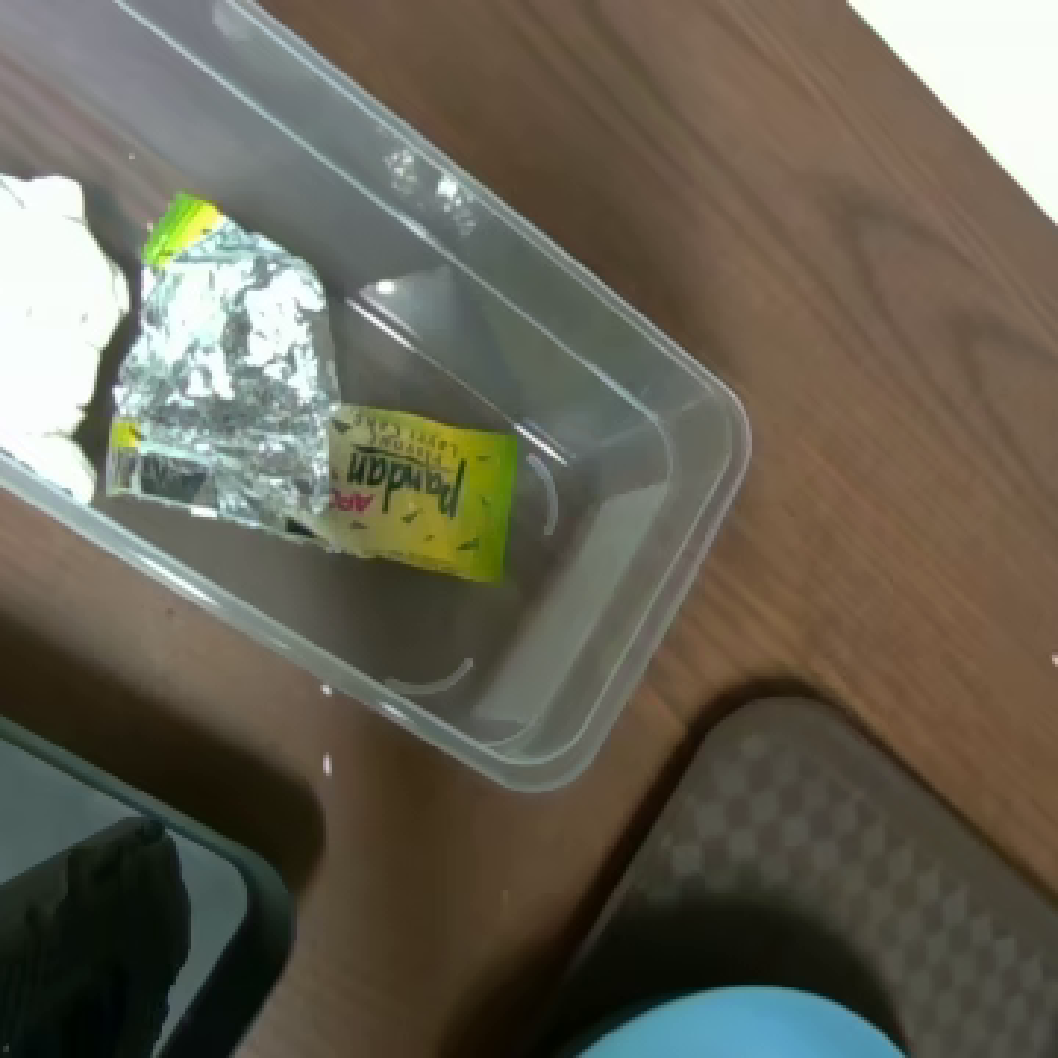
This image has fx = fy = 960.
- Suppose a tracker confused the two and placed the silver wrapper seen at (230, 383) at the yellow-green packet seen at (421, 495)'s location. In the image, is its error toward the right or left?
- right
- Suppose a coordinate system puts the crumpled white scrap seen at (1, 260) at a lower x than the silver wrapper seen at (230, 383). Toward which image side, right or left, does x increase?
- right
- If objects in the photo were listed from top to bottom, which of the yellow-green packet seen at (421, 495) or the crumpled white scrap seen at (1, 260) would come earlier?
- the crumpled white scrap
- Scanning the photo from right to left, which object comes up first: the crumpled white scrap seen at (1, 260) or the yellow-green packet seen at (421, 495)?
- the yellow-green packet
